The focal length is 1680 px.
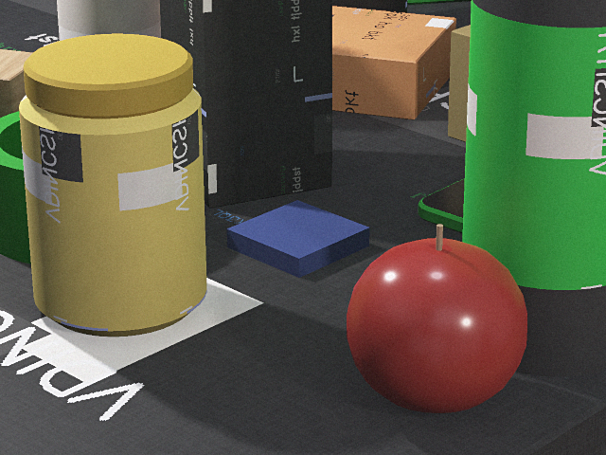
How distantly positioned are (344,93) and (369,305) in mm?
351

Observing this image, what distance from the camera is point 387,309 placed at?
2.090ft

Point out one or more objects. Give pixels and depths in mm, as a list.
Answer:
- tile (298,238): 797 mm

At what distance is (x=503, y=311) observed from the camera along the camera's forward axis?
63.9 cm

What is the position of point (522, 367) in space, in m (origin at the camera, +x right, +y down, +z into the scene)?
(0.091, 0.058, 0.695)

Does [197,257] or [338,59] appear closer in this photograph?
[197,257]

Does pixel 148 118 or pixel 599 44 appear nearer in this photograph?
pixel 599 44

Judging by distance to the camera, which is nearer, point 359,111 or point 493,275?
point 493,275

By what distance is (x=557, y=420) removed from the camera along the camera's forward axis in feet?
2.17

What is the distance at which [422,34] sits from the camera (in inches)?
39.43

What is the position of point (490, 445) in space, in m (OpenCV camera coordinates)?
(0.072, 0.084, 0.645)

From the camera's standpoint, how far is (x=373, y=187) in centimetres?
88.0

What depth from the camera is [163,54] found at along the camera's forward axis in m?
0.71

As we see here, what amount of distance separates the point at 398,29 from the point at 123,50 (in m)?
0.32

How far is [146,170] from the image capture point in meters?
0.69

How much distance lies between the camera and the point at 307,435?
652mm

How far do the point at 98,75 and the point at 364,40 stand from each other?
32.9cm

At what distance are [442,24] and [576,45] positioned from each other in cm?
39.0
